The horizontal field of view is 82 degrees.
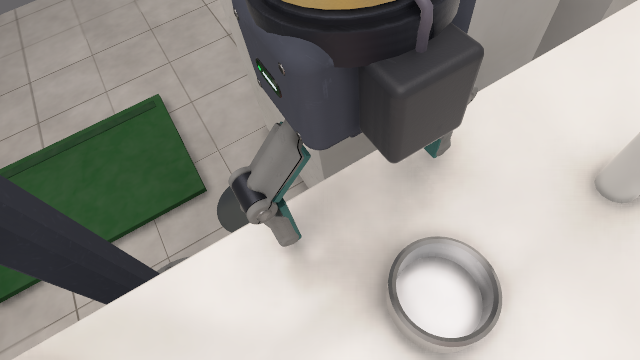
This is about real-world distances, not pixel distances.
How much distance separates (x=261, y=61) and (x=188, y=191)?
1215 mm

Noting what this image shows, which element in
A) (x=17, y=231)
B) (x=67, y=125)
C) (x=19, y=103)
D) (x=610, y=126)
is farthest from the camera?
(x=19, y=103)

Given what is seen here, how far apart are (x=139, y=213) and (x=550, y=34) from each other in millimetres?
1552

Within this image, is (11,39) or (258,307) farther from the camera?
(11,39)

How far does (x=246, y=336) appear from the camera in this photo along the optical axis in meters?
0.21

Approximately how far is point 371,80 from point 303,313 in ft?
0.50

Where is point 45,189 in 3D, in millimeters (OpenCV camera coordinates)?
(-998, 35, 1340)

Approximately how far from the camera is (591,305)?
0.20 m

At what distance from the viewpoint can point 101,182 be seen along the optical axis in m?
1.33

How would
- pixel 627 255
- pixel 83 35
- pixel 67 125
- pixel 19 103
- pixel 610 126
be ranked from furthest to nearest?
1. pixel 83 35
2. pixel 19 103
3. pixel 67 125
4. pixel 610 126
5. pixel 627 255

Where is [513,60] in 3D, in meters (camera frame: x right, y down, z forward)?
(0.525, -0.324, 1.000)

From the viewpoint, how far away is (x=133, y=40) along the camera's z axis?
1792mm

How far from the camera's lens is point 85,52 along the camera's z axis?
1.79 metres

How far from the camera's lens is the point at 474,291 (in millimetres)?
206

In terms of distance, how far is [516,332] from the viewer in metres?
0.20

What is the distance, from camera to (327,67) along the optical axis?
0.11 m

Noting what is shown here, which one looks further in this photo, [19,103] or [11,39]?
[11,39]

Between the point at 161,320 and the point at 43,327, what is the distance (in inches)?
47.31

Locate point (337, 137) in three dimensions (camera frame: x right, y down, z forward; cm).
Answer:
(0.6, -1.5, 13.4)

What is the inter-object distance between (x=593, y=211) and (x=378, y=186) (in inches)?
5.13

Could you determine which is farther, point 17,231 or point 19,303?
point 19,303

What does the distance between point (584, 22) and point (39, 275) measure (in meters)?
1.56

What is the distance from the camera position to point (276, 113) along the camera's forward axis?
1063mm
